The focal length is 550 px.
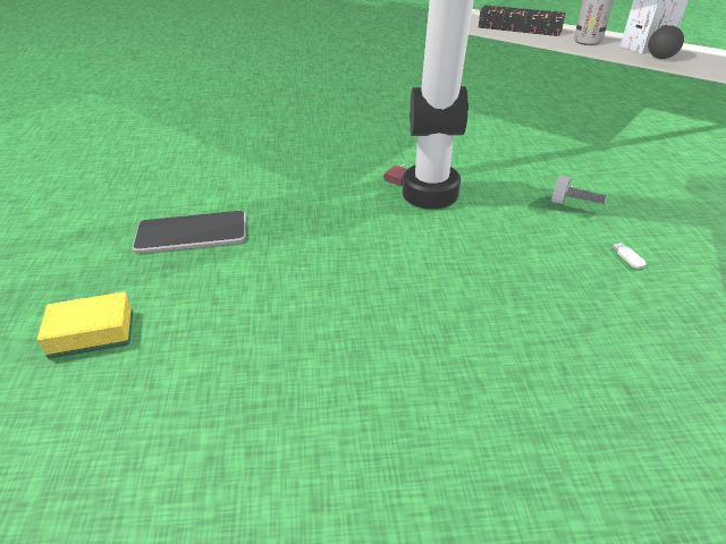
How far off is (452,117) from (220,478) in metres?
0.506

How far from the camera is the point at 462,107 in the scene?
27.62 inches

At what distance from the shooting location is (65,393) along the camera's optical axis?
53.0 centimetres

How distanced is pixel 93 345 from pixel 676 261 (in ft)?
2.264

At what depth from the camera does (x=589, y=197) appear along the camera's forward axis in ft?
2.524

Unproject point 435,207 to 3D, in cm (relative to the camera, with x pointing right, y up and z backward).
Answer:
(10.1, 9.1, -78.0)

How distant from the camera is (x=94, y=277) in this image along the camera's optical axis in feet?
2.199

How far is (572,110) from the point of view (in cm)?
104.2

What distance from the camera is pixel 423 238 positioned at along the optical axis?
73.2cm

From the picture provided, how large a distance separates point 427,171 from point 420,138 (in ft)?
0.153

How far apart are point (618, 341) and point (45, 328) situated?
603 millimetres

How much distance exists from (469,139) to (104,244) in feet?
2.005

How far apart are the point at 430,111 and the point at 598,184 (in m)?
0.306

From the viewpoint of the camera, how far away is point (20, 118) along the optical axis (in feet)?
3.439

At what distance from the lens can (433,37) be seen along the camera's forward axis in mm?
636

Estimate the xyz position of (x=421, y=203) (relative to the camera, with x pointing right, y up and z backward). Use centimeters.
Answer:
(8.2, 9.7, -77.9)

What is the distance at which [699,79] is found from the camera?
1.149 meters

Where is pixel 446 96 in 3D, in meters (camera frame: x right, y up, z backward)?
(0.103, 0.219, -0.688)
